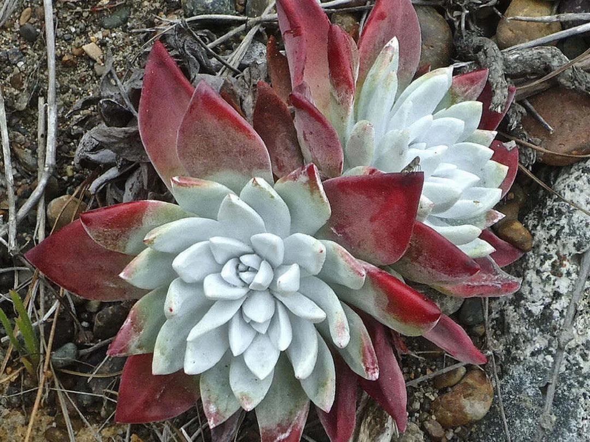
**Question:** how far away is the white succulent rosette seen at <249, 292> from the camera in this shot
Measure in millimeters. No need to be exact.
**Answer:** approximately 300 millimeters

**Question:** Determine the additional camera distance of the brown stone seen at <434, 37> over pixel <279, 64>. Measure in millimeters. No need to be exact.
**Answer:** approximately 58 millimeters

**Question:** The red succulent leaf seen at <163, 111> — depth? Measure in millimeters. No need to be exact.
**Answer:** approximately 316 millimeters

